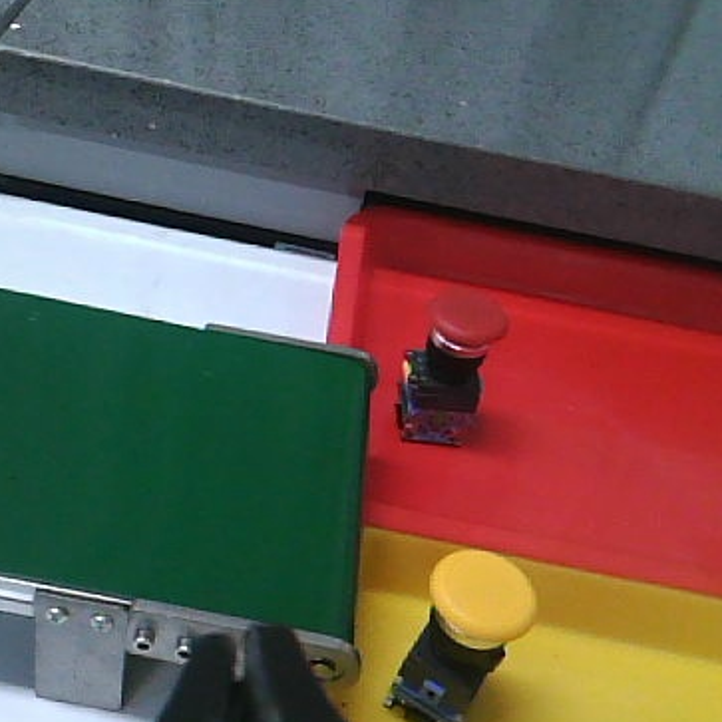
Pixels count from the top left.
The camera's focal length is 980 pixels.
Pulling the red cap near (470, 319) toward the side edge of the photo it's farthest from: left or right?
A. left B. right
Answer:
A.
If paint floods the photo upward from the bottom, does the red cap near (470, 319) stay clear of it longer than the yellow cap near (482, 593)?
A. no B. yes
Answer:
B.
Which way should a virtual pan shift the view, left or right, so that the yellow cap near (482, 593) drifts toward the edge?
A. right B. left
Answer:
B.
